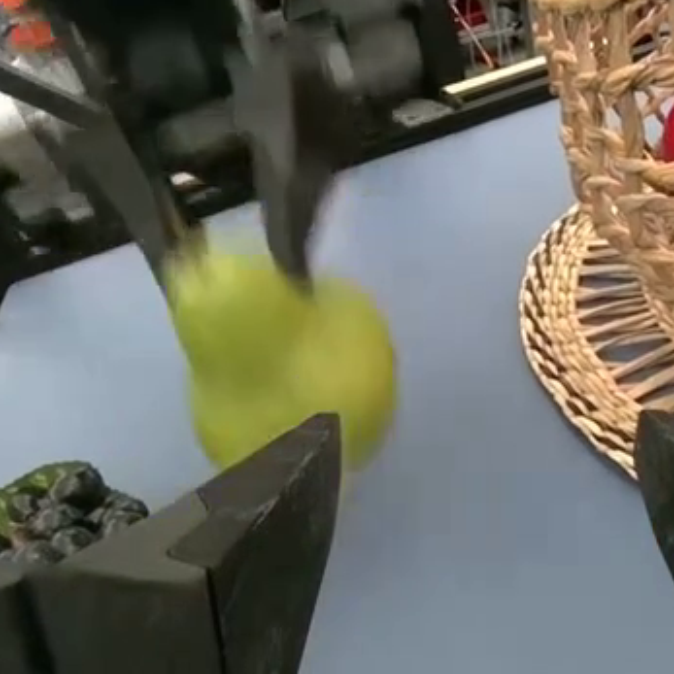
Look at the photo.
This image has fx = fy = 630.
Measured against the claw, the held pear at pixel (x=280, y=373) lies left.
Looking down the gripper's axis, the fingertips are behind the held pear at pixel (x=280, y=373) by 94 millimetres.
